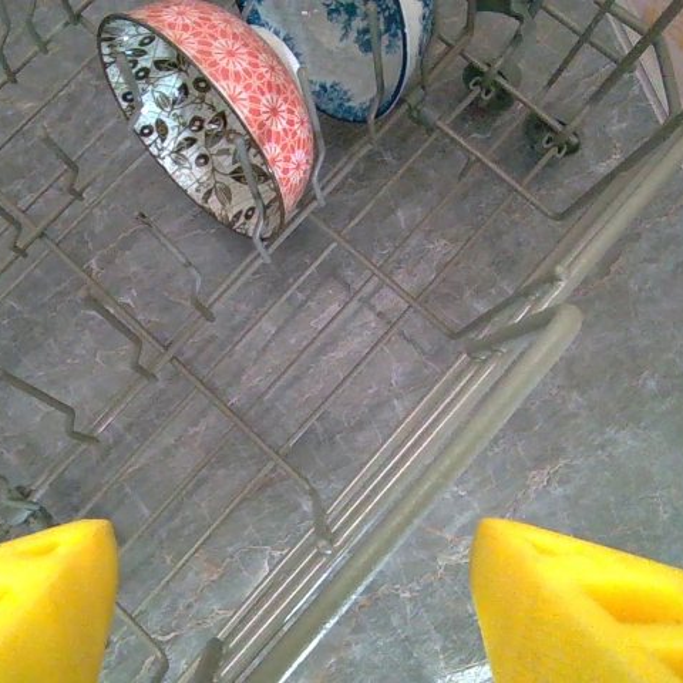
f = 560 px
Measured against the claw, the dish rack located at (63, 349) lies left.
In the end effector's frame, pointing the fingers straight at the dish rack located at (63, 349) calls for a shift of 13.8 cm left and 8.0 cm down.
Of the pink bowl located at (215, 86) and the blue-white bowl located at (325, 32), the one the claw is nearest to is the pink bowl.
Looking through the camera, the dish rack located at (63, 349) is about 33.3 cm away.
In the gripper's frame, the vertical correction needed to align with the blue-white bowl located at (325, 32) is 9.1 cm up.
